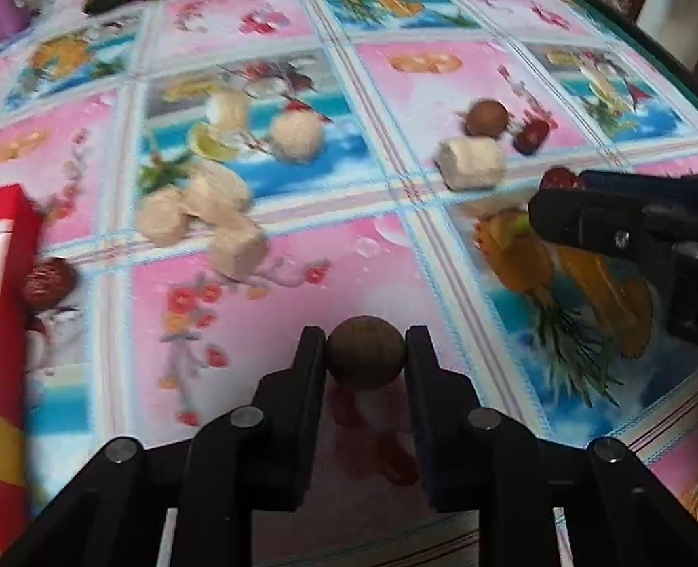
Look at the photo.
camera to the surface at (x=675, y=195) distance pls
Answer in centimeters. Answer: About 10.2 centimeters.
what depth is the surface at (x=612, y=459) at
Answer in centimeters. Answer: Maybe 6.2 centimeters.
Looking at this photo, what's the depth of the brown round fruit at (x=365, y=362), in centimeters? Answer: Roughly 11.4 centimeters from the viewpoint.
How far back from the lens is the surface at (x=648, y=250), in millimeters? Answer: About 83 millimeters from the camera.
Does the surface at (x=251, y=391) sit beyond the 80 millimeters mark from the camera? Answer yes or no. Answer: Yes
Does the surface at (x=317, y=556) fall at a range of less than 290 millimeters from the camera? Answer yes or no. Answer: Yes
